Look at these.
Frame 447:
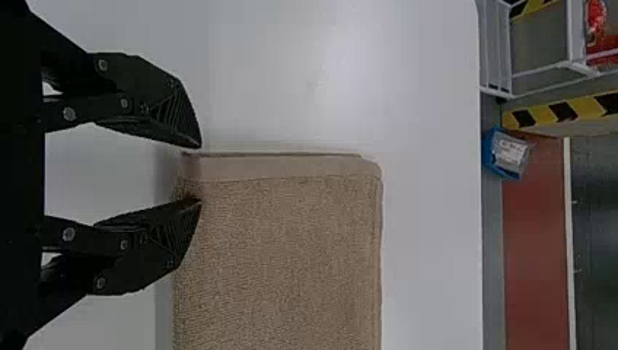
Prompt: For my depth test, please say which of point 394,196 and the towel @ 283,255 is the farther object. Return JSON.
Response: {"answer": "point 394,196"}

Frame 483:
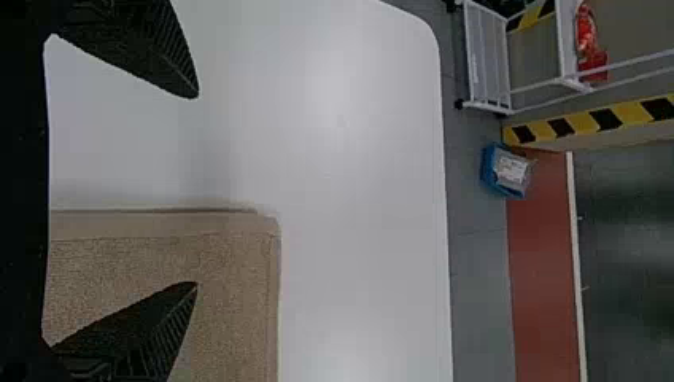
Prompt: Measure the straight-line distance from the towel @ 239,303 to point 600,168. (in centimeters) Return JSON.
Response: {"answer_cm": 347.7}

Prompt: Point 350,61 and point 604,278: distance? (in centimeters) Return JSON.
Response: {"answer_cm": 334.7}

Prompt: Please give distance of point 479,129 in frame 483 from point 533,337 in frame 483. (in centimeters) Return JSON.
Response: {"answer_cm": 129.6}

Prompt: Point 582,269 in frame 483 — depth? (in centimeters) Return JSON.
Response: {"answer_cm": 252.5}

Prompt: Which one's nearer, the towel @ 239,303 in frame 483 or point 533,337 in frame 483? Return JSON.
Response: {"answer": "towel @ 239,303 in frame 483"}

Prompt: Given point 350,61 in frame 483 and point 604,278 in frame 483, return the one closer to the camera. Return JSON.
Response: {"answer": "point 350,61 in frame 483"}

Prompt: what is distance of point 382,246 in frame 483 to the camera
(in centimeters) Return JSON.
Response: {"answer_cm": 35.8}

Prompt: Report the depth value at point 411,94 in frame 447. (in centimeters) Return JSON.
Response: {"answer_cm": 32.4}

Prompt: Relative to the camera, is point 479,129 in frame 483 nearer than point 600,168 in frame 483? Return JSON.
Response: {"answer": true}

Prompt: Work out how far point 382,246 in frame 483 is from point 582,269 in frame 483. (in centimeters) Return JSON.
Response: {"answer_cm": 284.9}

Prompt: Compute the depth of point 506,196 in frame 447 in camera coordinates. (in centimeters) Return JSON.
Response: {"answer_cm": 189.0}

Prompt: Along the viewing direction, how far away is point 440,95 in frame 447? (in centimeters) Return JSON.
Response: {"answer_cm": 34.7}

